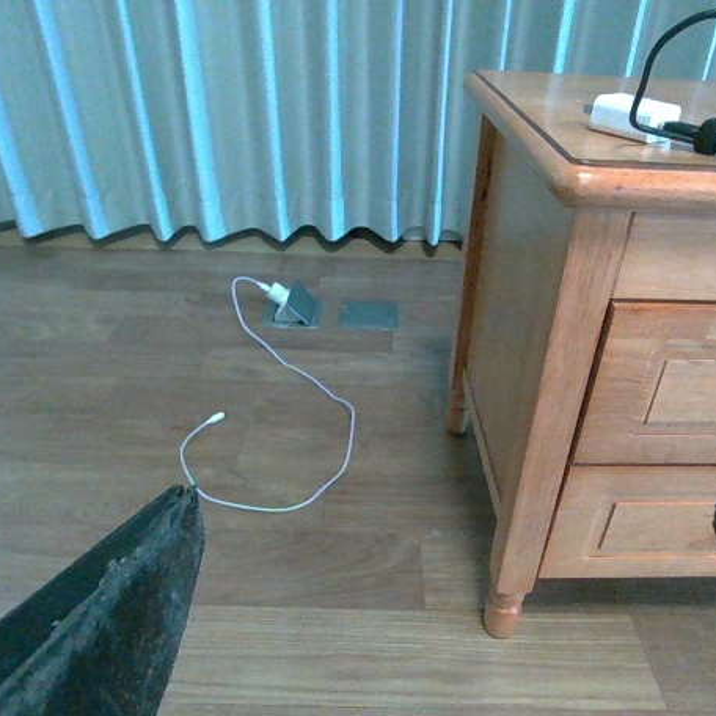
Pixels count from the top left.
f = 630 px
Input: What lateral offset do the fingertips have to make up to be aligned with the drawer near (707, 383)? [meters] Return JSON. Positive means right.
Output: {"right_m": 0.234}
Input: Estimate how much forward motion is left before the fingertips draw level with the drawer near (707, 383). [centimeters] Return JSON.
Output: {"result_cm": 33.2}
